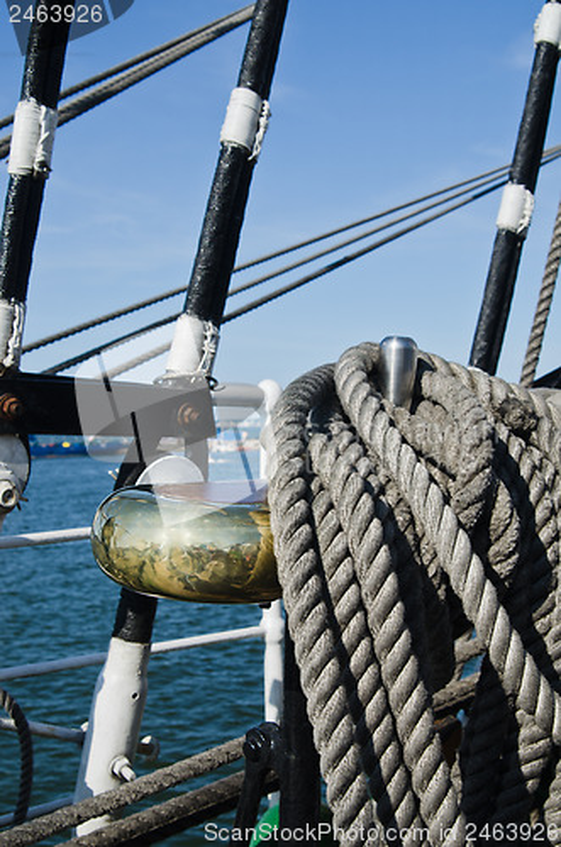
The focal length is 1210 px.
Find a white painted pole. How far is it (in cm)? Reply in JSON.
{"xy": [112, 722], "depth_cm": 245.2}
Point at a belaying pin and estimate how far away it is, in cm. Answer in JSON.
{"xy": [397, 370], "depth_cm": 155.9}
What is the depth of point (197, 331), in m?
2.559
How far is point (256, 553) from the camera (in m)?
1.475
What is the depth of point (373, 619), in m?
1.434
